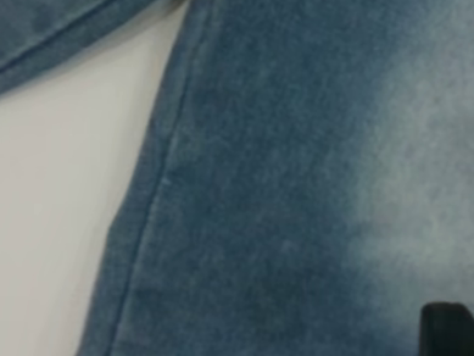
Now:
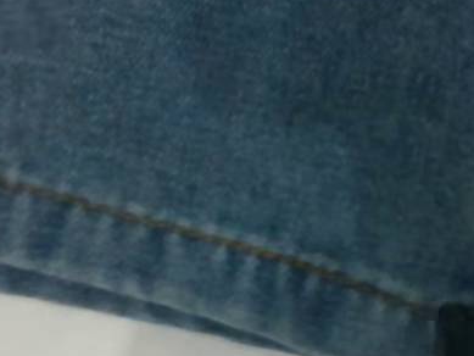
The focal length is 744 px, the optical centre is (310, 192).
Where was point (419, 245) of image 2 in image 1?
out of view
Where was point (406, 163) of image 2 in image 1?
out of view
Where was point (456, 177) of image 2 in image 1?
out of view
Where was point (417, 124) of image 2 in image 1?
out of view
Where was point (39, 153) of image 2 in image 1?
out of view
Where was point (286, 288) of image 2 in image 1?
out of view
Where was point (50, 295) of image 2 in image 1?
out of view
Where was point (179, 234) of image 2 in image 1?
out of view
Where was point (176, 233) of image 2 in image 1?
out of view
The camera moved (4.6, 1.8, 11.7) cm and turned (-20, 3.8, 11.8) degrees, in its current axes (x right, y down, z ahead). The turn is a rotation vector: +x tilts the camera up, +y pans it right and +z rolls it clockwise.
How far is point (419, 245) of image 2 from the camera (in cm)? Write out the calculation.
Same point in image 1: out of view, so can't triangulate
Depth ≈ 15.7 cm
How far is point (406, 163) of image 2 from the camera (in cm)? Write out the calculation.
Same point in image 1: out of view, so can't triangulate
Depth ≈ 15.4 cm
